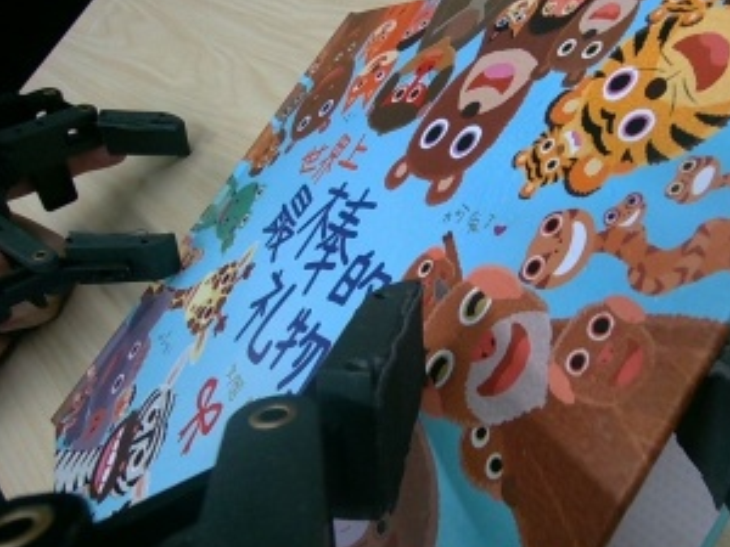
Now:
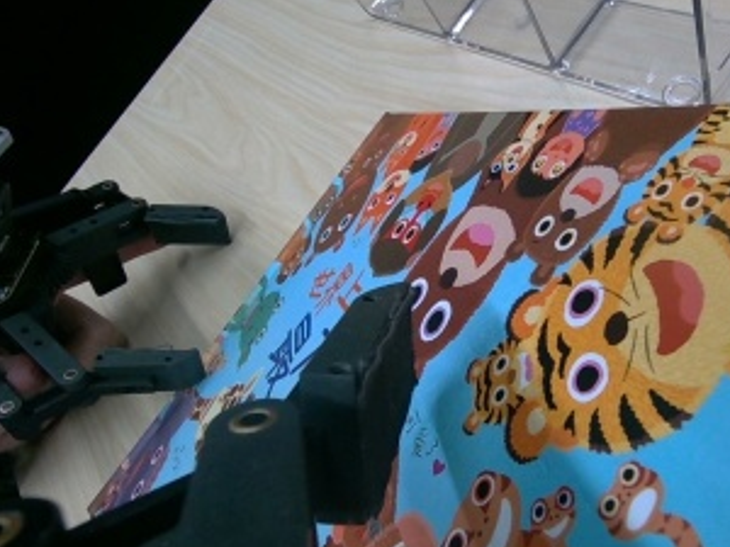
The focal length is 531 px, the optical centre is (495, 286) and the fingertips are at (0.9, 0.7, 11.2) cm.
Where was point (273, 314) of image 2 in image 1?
[255, 201]
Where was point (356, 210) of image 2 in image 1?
[338, 95]
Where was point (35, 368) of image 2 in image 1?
out of view
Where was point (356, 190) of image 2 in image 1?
[332, 81]
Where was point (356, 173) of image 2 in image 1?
[327, 68]
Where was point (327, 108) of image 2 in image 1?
[286, 19]
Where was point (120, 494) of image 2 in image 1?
[92, 396]
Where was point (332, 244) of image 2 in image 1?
[315, 128]
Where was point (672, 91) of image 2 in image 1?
out of view
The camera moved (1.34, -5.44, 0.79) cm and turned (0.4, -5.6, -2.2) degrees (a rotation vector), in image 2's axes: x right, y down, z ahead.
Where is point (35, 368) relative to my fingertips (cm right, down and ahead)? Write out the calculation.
Same point in image 1: out of view, so can't triangulate
Depth ≈ 22.2 cm
Right of the camera ≈ -19.5 cm
Down from the camera ≈ 3.5 cm
From the fingertips = (right, down, depth) - fingertips = (-19.5, 3.5, 22.2) - (0.9, 0.7, 11.2) = (-20.4, 2.8, 11.0) cm
Would the fingertips close on that exact spot? no
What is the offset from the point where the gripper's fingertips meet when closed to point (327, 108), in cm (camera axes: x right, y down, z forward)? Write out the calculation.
Same point in image 1: (286, 19)
Lens distortion: small
Without the rotation = (286, 19) rotated by (-0.4, 5.6, 2.2) degrees = (354, 25)
Disparity in y = 25 - 108 = -83 px
Pixels from centre = 25 - 286 = -261 px
Depth = (focal length · move down - pixels from centre · move ahead) / disparity = (531 · (-5.44) - (-261) · 0.79) / (-83) = (-2888.64 - (-206.19)) / (-83) = -2682.45 / (-83) = 32.3 cm
Right of the camera = (x - centre x) · depth / focal length = (327 - 495) · 32.3 / 531 = -10.2 cm
Down from the camera = (y - centre y) · depth / focal length = (108 - 286) · 32.3 / 531 = -10.8 cm
From the fingertips = (right, down, depth) - fingertips = (-10.2, -10.8, 32.3) - (0.9, 0.7, 11.2) = (-11.1, -11.5, 21.1) cm
Would the fingertips close on that exact spot? no
